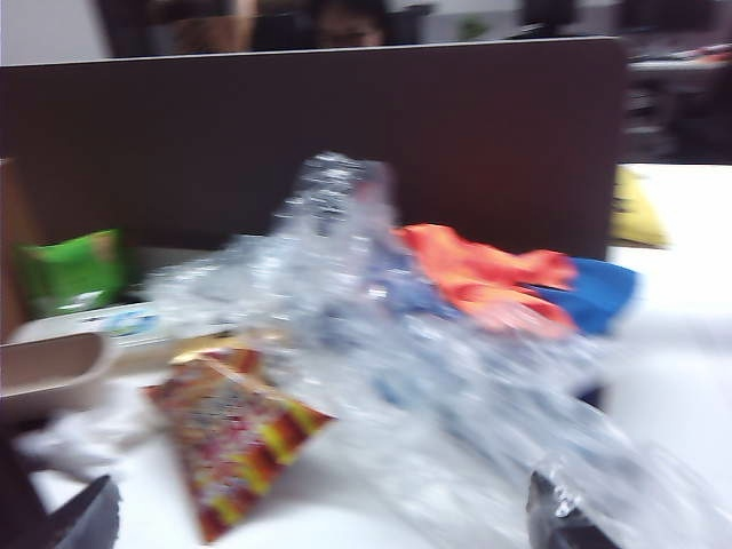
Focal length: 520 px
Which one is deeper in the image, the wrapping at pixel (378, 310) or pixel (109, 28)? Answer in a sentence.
Of pixel (109, 28) and the wrapping at pixel (378, 310), the one farther from the camera is pixel (109, 28).

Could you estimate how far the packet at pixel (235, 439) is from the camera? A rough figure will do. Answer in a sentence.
The estimated depth of the packet at pixel (235, 439) from the camera is 47 cm.

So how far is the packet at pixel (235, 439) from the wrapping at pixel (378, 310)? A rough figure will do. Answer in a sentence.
The packet at pixel (235, 439) and the wrapping at pixel (378, 310) are 17 cm apart.

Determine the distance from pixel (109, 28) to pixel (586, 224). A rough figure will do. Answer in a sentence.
A straight line from pixel (109, 28) to pixel (586, 224) would be 292 cm long.

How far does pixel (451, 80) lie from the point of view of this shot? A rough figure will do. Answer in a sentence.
The camera's distance to pixel (451, 80) comes out to 65 cm.

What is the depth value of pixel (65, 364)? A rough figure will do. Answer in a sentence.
The camera's distance to pixel (65, 364) comes out to 63 cm.

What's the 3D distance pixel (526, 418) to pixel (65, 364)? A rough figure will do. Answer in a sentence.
The Euclidean distance from pixel (526, 418) to pixel (65, 364) measures 54 cm.

